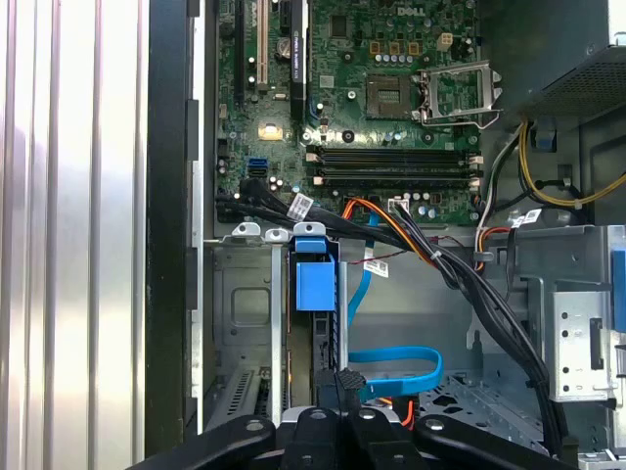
(1) Is it the case that the spot at pixel (x=521, y=251) is closer to the camera than the spot at pixel (x=235, y=193)?
Solution: yes
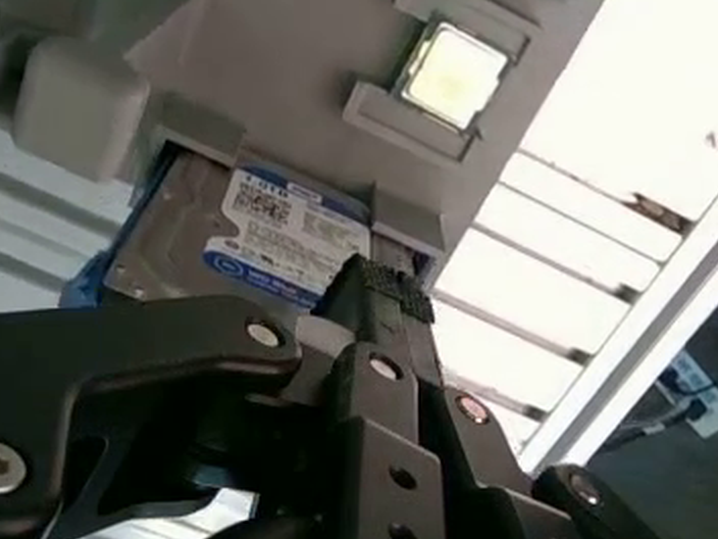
(2) Is it the case that the disk located at (x=274, y=237) is closer to the camera than the spot at pixel (x=608, y=158)?
Solution: yes
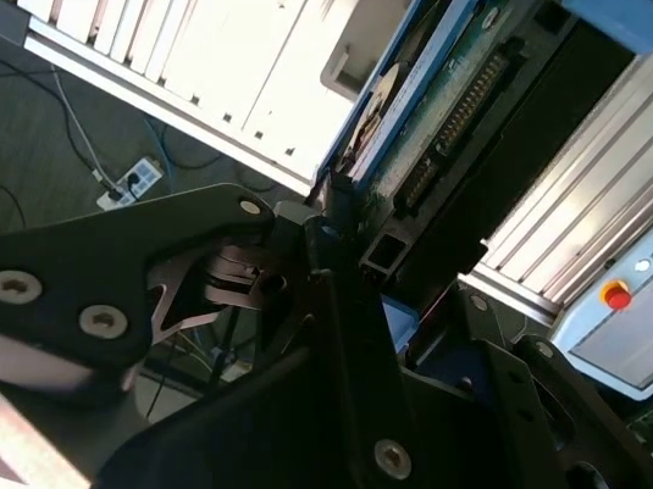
(3) Is it the case that the spot at pixel (x=269, y=226) is closer to the camera than the spot at pixel (x=56, y=438)?
Solution: no
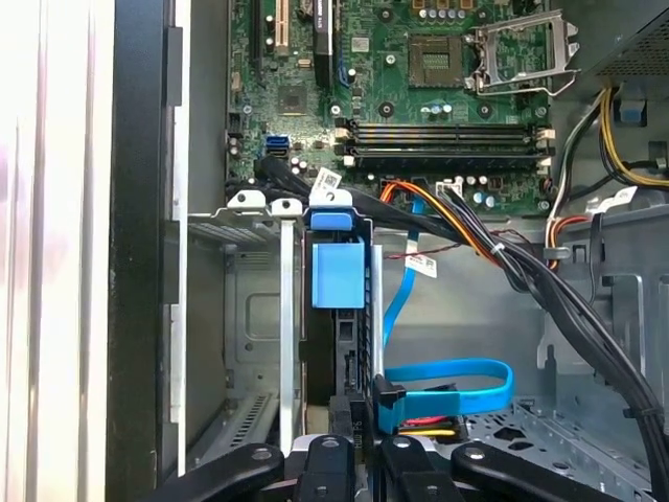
(4) Is it the case that the spot at pixel (x=484, y=153) is closer to the camera than the disk located at (x=338, y=273)?
Solution: no
